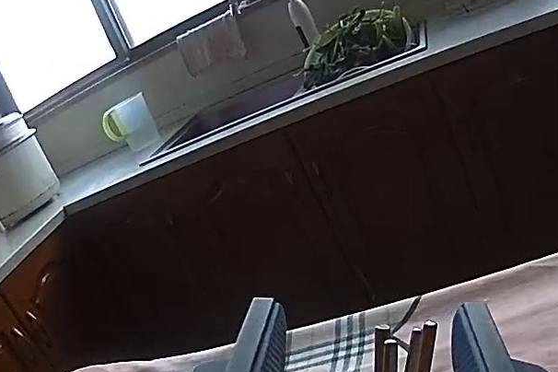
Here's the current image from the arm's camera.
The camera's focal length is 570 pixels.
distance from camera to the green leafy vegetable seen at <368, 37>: 141.6 centimeters.
